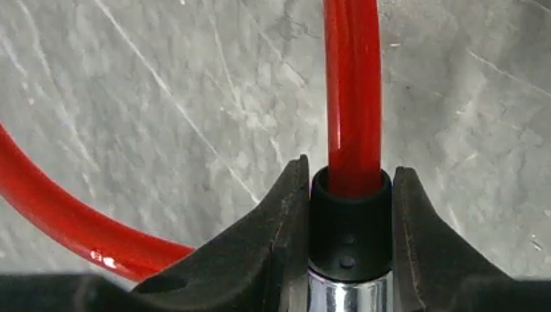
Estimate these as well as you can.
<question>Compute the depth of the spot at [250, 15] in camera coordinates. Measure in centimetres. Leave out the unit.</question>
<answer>21.5</answer>
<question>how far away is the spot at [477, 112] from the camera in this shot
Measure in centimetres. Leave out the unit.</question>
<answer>17.0</answer>
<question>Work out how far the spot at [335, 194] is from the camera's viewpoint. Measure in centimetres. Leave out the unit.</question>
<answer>12.3</answer>
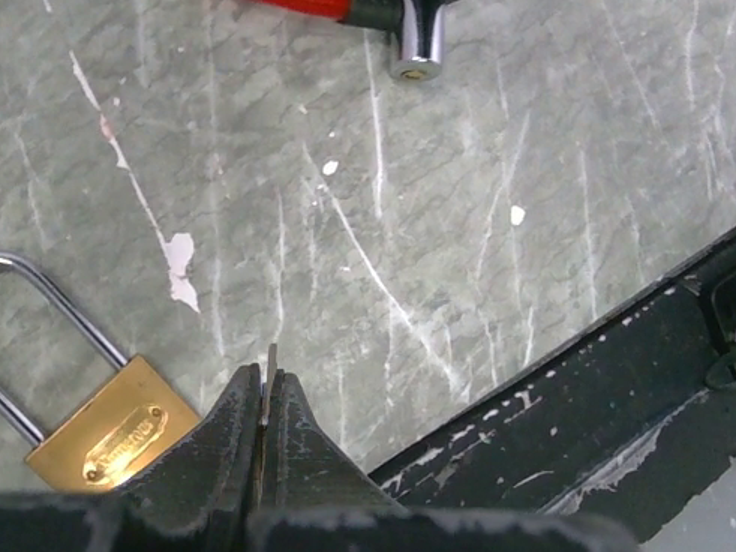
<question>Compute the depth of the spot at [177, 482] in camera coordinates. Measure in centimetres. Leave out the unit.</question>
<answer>7.9</answer>
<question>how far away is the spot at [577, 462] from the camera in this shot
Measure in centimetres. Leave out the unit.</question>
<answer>35.2</answer>
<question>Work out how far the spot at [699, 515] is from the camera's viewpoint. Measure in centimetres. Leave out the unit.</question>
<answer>38.8</answer>
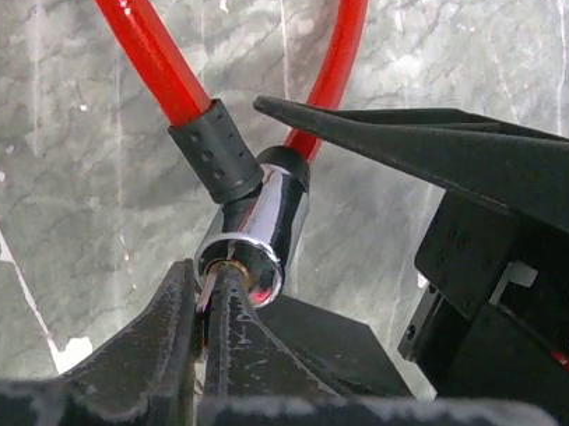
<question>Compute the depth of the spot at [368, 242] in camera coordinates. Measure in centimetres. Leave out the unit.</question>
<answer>28.3</answer>
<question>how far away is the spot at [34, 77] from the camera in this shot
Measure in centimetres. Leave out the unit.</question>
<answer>19.1</answer>
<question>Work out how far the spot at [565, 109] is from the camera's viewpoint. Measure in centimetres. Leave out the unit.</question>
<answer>39.6</answer>
